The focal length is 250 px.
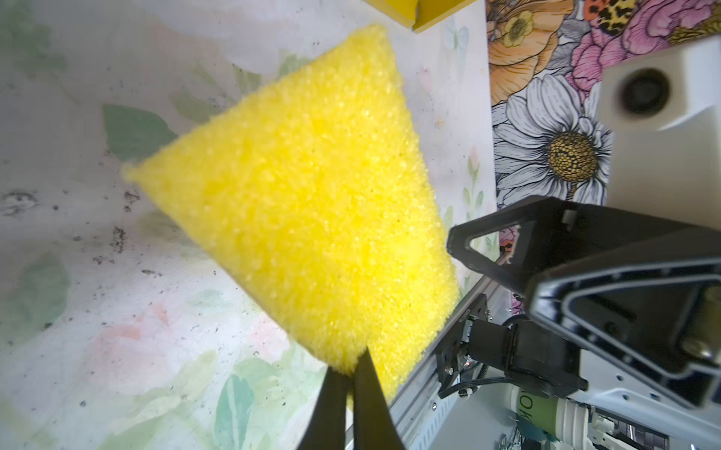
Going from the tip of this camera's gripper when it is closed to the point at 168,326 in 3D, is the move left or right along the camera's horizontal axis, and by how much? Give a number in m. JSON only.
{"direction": "left", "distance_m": 0.105}

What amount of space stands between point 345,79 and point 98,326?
0.535 feet

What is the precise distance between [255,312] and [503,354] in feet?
1.22

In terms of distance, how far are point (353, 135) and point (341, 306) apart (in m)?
0.04

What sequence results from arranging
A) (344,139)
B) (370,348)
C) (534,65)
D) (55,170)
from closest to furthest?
1. (344,139)
2. (370,348)
3. (55,170)
4. (534,65)

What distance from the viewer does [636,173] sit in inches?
5.30

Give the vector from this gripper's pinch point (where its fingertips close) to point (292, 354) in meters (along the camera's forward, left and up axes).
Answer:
(0.111, 0.047, -0.053)

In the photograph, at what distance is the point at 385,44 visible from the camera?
0.07m

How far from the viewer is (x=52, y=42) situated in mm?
116

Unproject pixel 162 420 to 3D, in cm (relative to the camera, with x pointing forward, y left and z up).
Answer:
(14.5, 10.8, -11.0)

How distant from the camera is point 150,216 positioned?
0.463 feet

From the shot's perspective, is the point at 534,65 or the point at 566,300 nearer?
the point at 566,300

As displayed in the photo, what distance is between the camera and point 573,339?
10.5 cm

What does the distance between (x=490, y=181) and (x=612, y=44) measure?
0.30 meters

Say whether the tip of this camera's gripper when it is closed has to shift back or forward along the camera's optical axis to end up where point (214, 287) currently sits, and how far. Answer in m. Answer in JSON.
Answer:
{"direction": "forward", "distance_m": 0.070}

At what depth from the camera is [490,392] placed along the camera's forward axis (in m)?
0.55

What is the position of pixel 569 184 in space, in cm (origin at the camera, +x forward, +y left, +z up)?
(55.4, -47.8, 6.6)

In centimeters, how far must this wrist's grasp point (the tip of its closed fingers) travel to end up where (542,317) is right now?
7.8

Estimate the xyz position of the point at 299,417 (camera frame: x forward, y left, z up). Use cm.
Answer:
(21.0, 4.3, -15.6)

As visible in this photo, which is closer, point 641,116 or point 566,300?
point 566,300

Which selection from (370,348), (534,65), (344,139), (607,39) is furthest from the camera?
(534,65)

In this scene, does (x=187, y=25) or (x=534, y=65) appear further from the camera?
(x=534, y=65)

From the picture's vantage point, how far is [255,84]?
0.18 m

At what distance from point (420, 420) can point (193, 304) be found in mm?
336

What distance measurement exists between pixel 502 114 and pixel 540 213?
0.56 metres

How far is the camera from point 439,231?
0.11 meters

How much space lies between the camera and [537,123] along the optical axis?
0.57 meters
